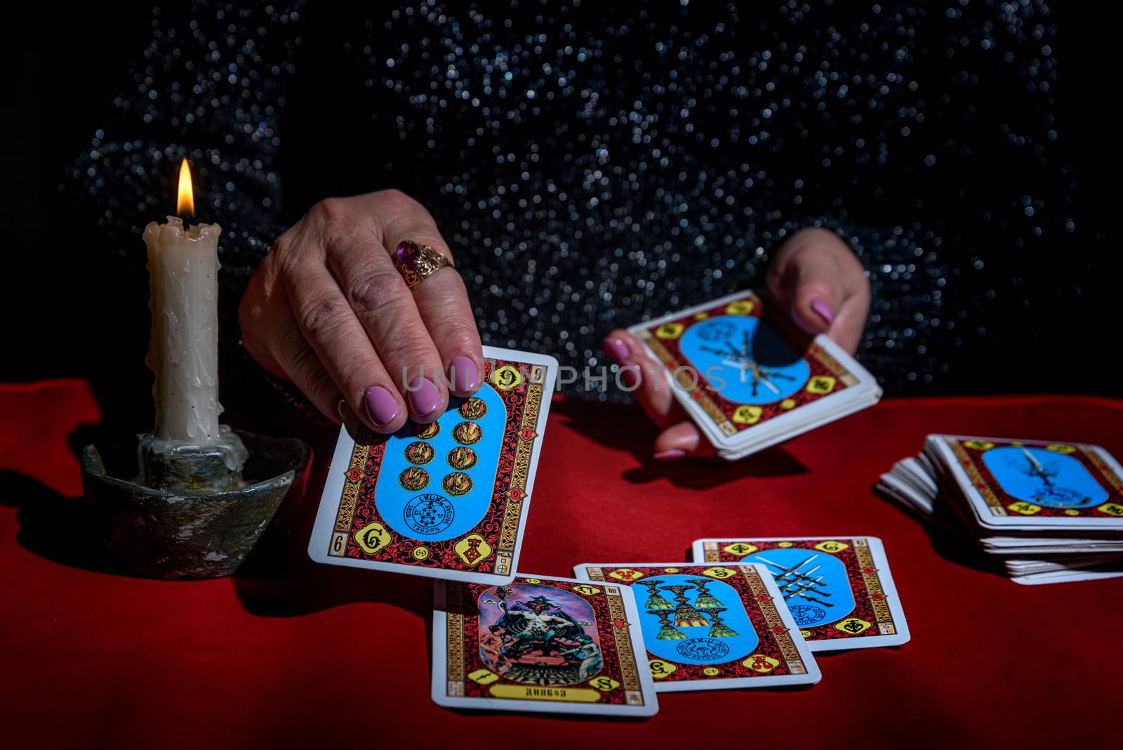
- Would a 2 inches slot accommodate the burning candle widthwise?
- yep
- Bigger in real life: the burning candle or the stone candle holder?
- the burning candle
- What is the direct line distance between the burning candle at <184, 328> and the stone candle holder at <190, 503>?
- 3.0 inches
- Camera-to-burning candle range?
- 20.4 inches
